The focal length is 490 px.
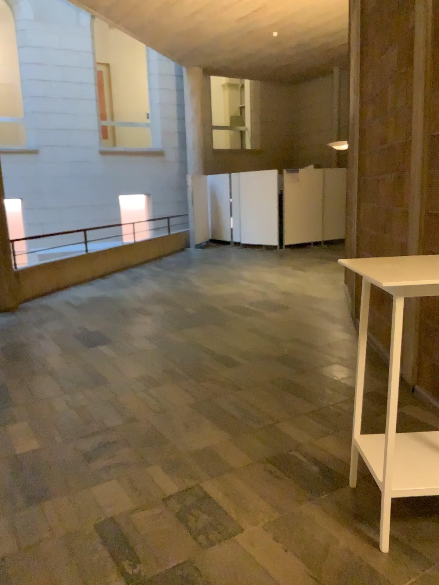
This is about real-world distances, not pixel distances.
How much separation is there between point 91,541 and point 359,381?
1435 mm

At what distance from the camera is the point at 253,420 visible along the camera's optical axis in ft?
10.7

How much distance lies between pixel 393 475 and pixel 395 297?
0.81m

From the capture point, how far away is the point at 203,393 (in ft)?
12.2

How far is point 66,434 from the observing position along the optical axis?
10.3 feet

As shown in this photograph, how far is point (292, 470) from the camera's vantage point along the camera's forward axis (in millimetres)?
2656

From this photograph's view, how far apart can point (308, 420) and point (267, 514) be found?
39.1 inches

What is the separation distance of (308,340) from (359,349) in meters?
2.52

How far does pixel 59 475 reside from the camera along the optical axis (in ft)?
8.88

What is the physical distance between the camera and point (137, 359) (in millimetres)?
4543

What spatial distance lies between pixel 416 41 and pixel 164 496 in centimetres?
318

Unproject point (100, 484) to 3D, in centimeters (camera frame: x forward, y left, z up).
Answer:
(261, 63, -105)

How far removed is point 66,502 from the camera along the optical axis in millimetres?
2465

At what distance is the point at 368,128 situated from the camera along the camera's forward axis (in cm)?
462

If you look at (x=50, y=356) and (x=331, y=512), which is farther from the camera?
(x=50, y=356)

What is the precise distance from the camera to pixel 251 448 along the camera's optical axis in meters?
2.91

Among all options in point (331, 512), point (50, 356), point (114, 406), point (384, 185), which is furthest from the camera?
point (50, 356)

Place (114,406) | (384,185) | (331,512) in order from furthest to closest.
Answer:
(384,185) > (114,406) > (331,512)

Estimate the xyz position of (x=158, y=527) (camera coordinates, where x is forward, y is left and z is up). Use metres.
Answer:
(2.25, 0.28, -1.11)

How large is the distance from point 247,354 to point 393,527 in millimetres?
2451

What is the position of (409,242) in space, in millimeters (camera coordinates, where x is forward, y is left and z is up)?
(3635, -1414, 325)

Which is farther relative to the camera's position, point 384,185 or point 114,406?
point 384,185
